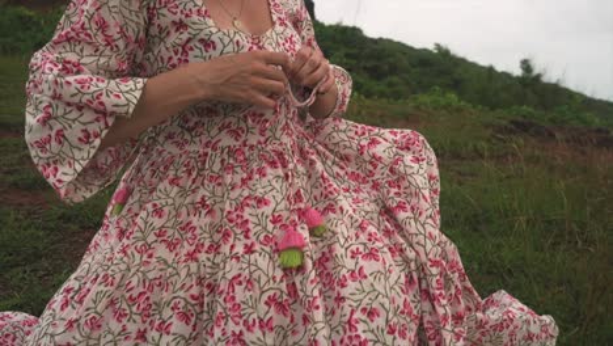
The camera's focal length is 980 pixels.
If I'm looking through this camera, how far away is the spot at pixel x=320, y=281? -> Around 1.40 m
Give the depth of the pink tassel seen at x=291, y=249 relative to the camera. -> Around 1.38 m
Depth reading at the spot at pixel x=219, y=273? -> Around 1.38 m
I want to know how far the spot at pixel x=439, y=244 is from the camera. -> Around 1.50 m
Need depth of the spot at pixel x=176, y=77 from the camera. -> Around 1.41 m
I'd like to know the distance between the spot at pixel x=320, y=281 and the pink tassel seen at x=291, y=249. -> Around 0.07 m
